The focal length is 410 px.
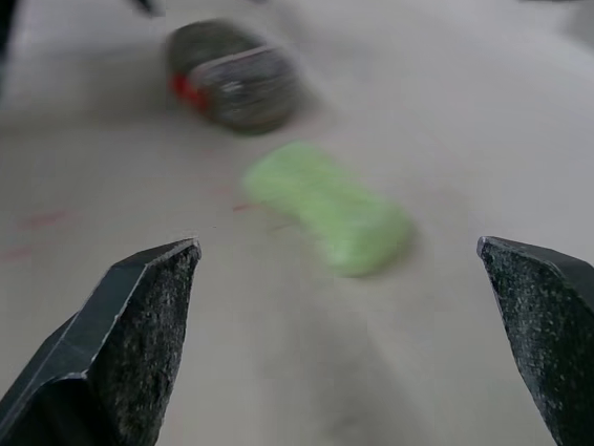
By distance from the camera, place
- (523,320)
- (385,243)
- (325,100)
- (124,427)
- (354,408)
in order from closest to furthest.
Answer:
(124,427) < (523,320) < (354,408) < (385,243) < (325,100)

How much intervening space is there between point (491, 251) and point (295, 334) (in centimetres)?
10.1

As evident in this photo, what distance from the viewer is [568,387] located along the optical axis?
68 millimetres

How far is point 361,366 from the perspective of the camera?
16.8 cm

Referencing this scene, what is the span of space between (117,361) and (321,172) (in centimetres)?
18.2

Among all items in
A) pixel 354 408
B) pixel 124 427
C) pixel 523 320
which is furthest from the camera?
pixel 354 408

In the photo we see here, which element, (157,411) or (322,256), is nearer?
(157,411)

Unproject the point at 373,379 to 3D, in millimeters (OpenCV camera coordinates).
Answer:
(31, 63, 163)

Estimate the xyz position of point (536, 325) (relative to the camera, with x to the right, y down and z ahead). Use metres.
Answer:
(0.046, 0.020, 0.077)

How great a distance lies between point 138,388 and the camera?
2.62 inches

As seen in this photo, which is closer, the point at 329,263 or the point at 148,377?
the point at 148,377

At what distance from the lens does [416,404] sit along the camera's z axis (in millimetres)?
151

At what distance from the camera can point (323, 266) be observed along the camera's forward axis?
20.2 centimetres

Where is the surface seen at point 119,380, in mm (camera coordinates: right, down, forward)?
(-27, 24, 61)

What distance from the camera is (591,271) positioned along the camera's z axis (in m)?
0.070

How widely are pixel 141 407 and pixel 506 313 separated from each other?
77 mm

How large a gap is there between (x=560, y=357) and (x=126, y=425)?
0.240ft

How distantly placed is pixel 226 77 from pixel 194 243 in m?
0.185

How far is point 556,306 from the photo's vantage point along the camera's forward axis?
0.071 meters

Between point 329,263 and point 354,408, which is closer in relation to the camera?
point 354,408

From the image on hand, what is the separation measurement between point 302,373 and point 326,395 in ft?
0.042

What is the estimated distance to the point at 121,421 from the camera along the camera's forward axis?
0.061 meters

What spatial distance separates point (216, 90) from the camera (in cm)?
25.7
